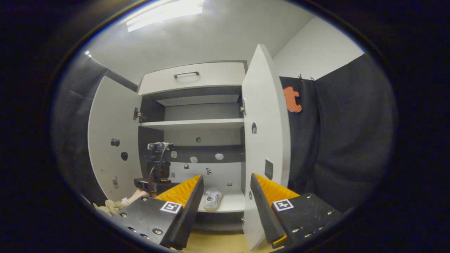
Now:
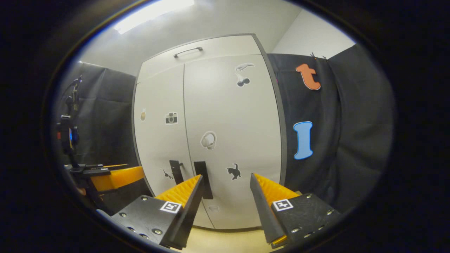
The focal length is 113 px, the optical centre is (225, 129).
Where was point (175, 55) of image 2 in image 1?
[175, 76]
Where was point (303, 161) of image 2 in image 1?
hidden
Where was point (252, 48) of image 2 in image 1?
[241, 77]
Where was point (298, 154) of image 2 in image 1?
hidden
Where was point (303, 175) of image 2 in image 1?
hidden
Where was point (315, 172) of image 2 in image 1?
[294, 185]
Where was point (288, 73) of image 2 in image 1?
hidden
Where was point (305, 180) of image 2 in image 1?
hidden
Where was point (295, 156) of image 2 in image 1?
hidden
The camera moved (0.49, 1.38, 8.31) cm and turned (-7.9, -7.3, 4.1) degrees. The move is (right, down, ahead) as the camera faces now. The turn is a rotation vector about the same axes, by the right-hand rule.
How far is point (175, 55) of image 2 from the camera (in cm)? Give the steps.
In image 1: (175, 76)
Lens distortion: too large to triangulate
Estimated depth ~ 30.3 cm
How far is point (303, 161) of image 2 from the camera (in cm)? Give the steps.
In image 1: hidden, so can't triangulate
Estimated depth ~ 65.5 cm
